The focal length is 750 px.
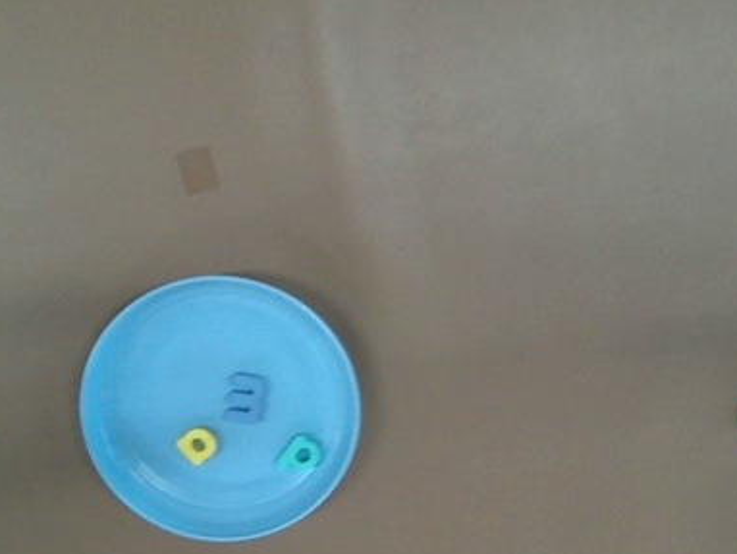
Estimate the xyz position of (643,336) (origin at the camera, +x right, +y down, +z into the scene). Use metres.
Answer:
(0.204, 0.045, 0.563)

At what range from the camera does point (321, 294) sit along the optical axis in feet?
1.771

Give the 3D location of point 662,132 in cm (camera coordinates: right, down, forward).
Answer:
(20.6, -10.1, 54.3)

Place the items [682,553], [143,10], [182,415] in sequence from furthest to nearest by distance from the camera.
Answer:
[682,553] > [182,415] > [143,10]

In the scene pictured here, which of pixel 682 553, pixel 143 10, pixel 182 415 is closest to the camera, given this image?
pixel 143 10

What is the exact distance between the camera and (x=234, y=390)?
53.9 centimetres

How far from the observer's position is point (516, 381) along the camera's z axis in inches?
22.07

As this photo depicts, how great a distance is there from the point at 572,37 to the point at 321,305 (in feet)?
0.826

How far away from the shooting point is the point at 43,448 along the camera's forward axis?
0.540 metres

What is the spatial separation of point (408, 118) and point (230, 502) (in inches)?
12.13

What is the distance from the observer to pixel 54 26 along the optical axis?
19.72 inches

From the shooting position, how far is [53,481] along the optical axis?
544 mm

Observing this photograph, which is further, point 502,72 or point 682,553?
point 682,553

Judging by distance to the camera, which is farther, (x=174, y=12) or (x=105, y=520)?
(x=105, y=520)

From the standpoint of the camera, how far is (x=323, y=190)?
0.530 meters

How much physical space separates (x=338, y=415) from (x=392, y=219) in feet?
0.483

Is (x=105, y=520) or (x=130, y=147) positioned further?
(x=105, y=520)

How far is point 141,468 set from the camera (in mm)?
538

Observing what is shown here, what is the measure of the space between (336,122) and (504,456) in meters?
0.277

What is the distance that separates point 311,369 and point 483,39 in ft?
0.841

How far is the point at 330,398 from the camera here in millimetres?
542

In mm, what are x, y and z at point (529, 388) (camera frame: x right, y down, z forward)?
(120, 85, 562)

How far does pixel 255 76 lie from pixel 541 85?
0.642ft
